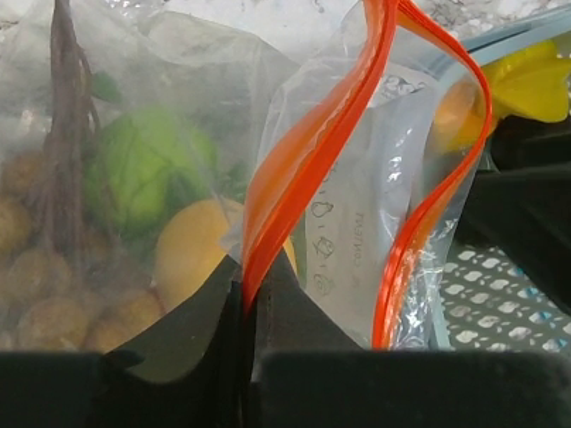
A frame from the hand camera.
Straight-line distance, the surface at (147, 423) to the surface at (207, 325) (centimetres)? Leave out the unit. -> 4.5
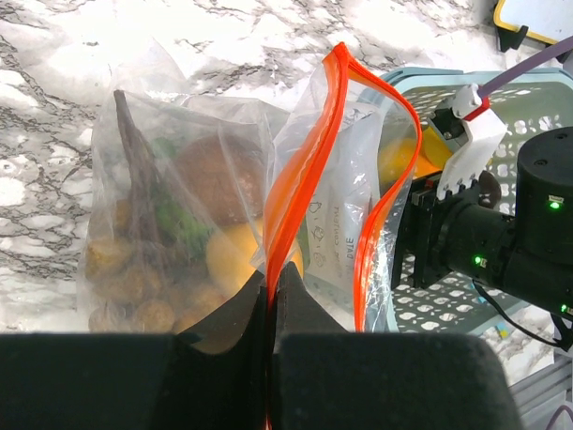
Straight-line distance, the surface at (391, 18) to the surface at (442, 274) (centimetres)? Leave out the unit. -> 31.5
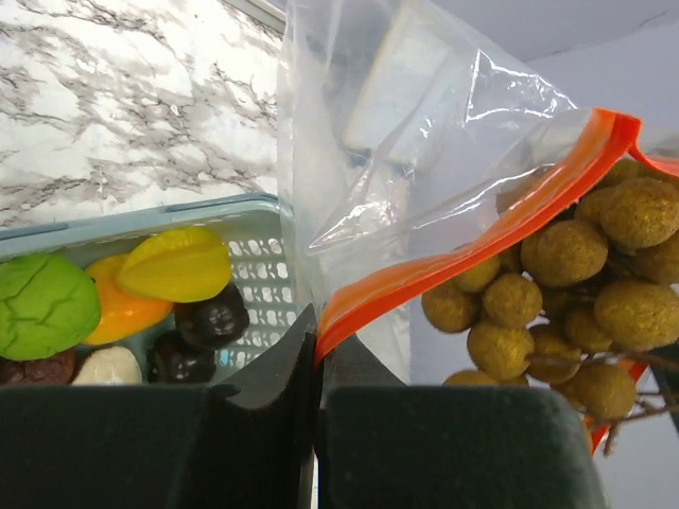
Straight-line distance, the surface at (167, 56) to the surface at (211, 100) (centimetres)? Leave out the unit. -> 6.2
